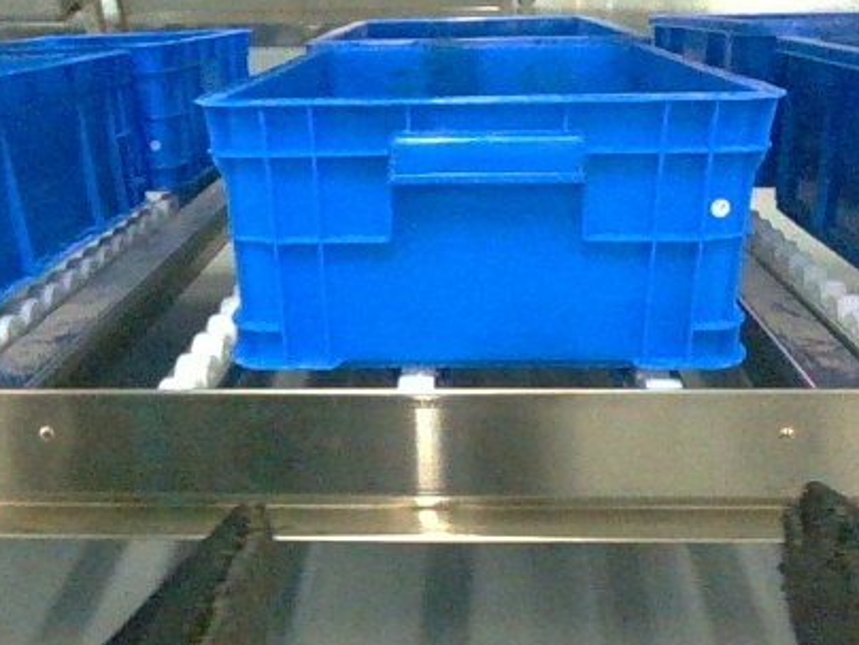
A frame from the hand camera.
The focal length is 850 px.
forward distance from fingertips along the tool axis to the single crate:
0.366 meters
